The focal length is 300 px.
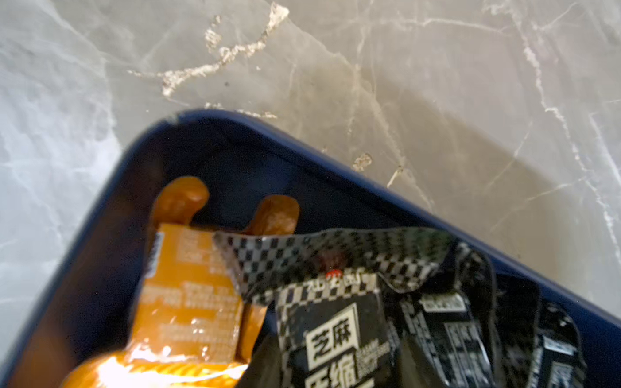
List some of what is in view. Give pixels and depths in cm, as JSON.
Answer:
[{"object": "black cookie packet", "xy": [339, 340], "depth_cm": 7.5}]

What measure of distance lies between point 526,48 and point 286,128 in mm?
128

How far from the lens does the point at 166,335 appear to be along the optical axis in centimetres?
9.7

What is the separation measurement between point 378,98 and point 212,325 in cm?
10.7

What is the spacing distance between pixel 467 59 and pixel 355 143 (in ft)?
0.226

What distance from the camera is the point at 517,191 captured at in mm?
138

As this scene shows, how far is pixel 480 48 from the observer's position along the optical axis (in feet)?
0.450

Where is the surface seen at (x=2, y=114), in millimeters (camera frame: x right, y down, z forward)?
(-113, -28, 118)

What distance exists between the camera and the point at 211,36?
0.125 metres

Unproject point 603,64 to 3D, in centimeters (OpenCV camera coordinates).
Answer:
(15.8, -6.5, 14.4)

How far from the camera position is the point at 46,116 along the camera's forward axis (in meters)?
0.120

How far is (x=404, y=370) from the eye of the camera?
67mm

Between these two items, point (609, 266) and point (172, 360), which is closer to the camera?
point (172, 360)

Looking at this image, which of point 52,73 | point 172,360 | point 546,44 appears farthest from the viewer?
point 546,44

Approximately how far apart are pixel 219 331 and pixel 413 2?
0.152 meters

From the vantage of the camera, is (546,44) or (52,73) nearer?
(52,73)

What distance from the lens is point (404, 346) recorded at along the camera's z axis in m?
0.072

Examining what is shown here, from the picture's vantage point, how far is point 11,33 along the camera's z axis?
119 mm
